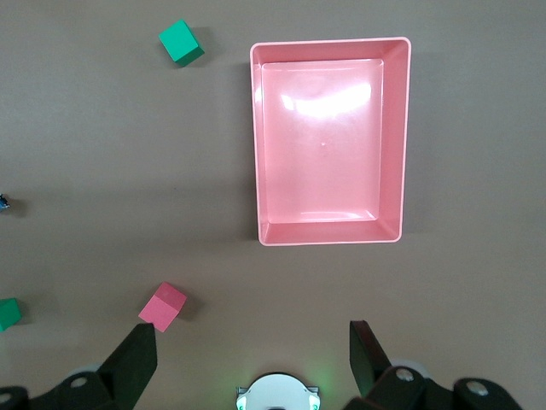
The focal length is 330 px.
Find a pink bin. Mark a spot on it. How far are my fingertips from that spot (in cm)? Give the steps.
Where the fingertips would meet: at (253, 326), depth ≈ 16.4 cm
Pink bin: at (330, 98), depth ≈ 59.9 cm
Forward = object depth − fingertip depth = 59.9 − 16.4 = 43.5 cm
Right of the fingertips ≈ 11.2 cm
Down from the fingertips ≈ -25.5 cm
Straight-line distance = √(forward² + right² + down²) = √(43.5² + 11.2² + (-25.5)²) = 51.7 cm
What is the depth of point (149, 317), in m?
0.650
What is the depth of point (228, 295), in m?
0.701
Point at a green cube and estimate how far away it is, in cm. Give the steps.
Position in the image: (179, 40)
Edges: (168, 52), (193, 36)
Size in the image = √((193 − 168)² + (52 − 36)²) = 30 px
True size ≈ 4.9 cm
Distance = focal length × true size / size in the image = 330 × 4.9 / 30 = 53.9 cm
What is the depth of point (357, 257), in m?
0.673
